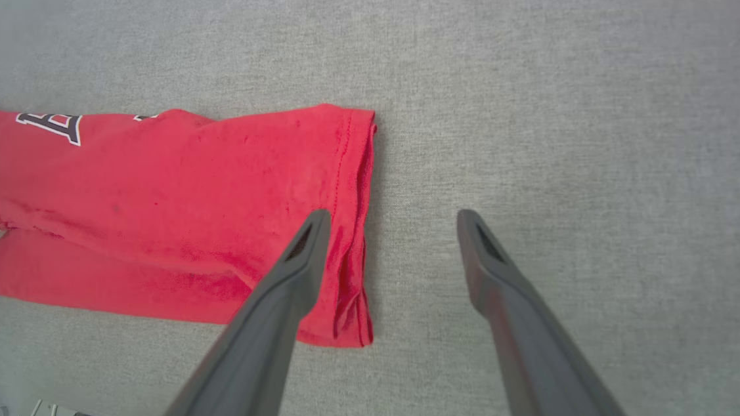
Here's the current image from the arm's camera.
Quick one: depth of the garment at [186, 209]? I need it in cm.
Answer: About 20.3 cm
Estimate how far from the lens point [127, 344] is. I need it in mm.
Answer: About 225 mm
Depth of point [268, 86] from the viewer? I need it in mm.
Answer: About 211 mm
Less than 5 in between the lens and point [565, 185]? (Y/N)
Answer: N
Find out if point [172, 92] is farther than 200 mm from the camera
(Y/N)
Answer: Y
